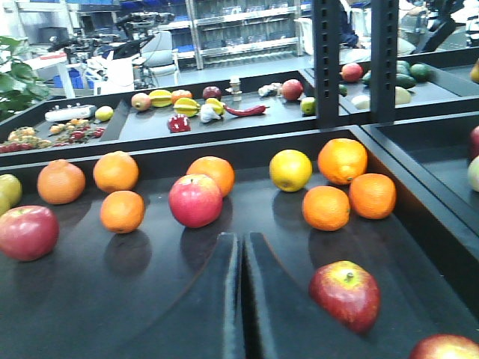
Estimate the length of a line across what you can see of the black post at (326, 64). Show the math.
Actual size ≈ 5.3 cm
Edges: (314, 64), (338, 64)
Apparent size = 338 − 314 = 24 px
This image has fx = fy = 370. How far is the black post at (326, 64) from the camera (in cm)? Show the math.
Depth = focal length × actual size ÷ apparent size = 370 × 5.3 ÷ 24 = 81.7 cm
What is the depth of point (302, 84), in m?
1.476
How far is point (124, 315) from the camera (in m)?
0.491
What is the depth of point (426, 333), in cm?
40.7
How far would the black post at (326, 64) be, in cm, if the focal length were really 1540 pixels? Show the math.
Depth = focal length × actual size ÷ apparent size = 1540 × 5.3 ÷ 24 = 340.1 cm
